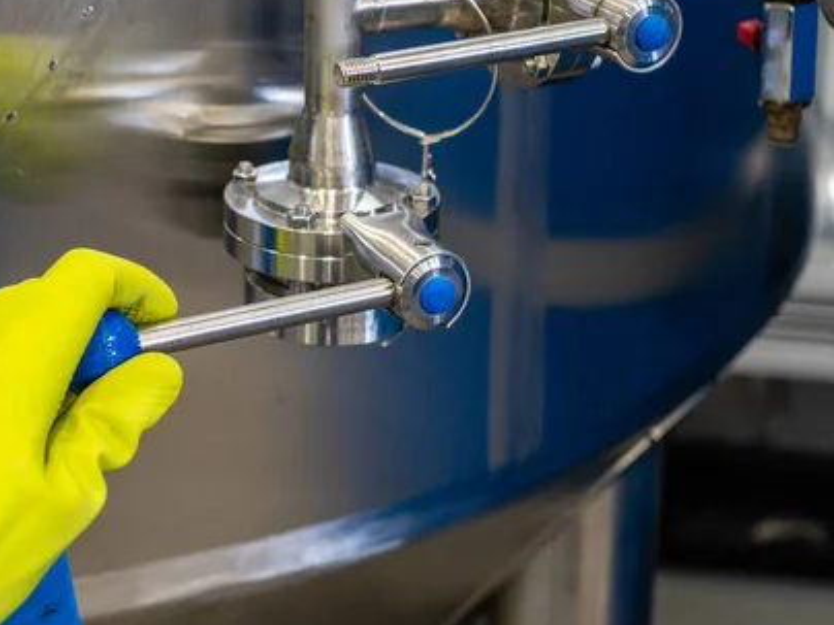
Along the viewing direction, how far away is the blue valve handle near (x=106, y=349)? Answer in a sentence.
The depth of the blue valve handle near (x=106, y=349) is 117.3 cm.

